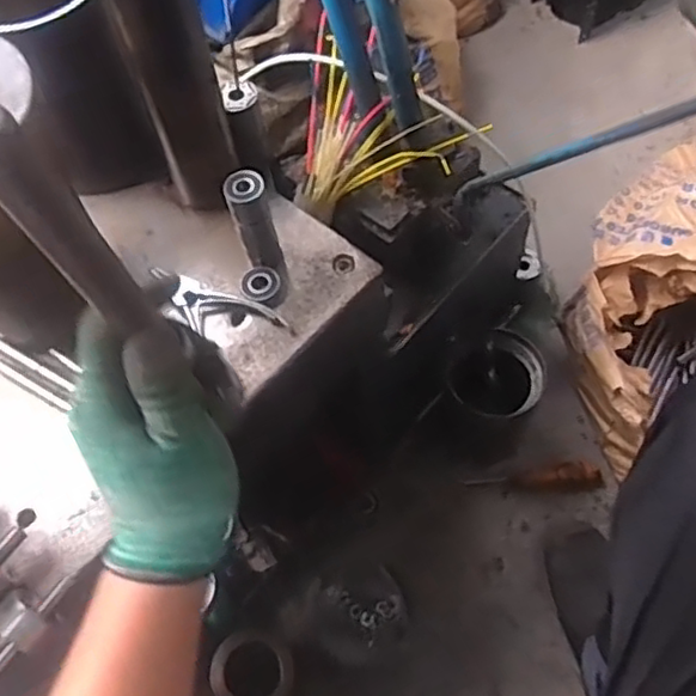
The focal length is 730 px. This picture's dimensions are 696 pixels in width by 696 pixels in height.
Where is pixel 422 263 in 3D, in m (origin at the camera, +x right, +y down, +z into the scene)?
(0.081, -0.092, 0.799)

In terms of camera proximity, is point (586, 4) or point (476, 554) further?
point (586, 4)

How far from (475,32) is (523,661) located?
1104 millimetres

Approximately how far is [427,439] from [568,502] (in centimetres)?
20.2

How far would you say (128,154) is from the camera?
0.677m

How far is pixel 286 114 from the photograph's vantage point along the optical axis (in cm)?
83.4

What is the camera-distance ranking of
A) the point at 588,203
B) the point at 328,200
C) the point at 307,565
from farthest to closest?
the point at 588,203 > the point at 307,565 > the point at 328,200

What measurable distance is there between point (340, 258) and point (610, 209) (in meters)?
0.513

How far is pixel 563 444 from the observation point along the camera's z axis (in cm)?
102.2

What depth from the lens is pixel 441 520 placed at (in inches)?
37.81

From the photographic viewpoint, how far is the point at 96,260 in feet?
0.969

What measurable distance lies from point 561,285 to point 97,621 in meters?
0.922

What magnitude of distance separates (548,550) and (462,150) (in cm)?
49.5

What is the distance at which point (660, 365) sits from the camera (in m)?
1.015

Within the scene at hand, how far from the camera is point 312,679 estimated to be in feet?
2.881

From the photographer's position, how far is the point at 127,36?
527 millimetres

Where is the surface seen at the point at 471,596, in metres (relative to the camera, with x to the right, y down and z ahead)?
(0.155, 0.312, 0.921)

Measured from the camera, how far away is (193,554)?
364mm

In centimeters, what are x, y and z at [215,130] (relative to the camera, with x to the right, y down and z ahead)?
(-11.2, -18.3, 61.9)

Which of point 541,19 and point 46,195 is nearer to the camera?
point 46,195

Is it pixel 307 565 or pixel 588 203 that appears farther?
pixel 588 203

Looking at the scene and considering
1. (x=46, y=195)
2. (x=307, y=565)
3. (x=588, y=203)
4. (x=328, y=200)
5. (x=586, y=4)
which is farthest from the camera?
(x=586, y=4)

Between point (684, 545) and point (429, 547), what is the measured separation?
0.469m
